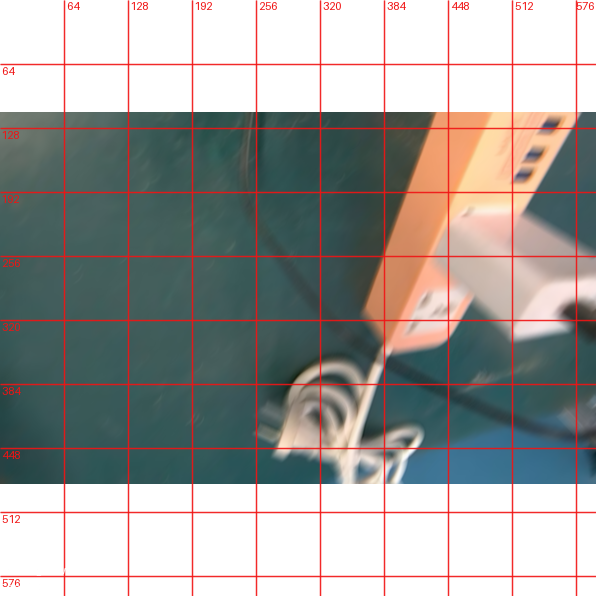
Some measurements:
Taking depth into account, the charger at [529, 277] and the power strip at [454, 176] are 2 in apart.
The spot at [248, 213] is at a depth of 6 in.
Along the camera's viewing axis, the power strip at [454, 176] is 6 in out.
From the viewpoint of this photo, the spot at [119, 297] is 6 in away.
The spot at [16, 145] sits 4 in from the camera.
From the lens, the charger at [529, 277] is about 5 in away.
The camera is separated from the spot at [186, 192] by 6 in.
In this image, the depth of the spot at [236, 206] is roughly 6 in.
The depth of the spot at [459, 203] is 6 in.
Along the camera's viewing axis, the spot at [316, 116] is 6 in out.
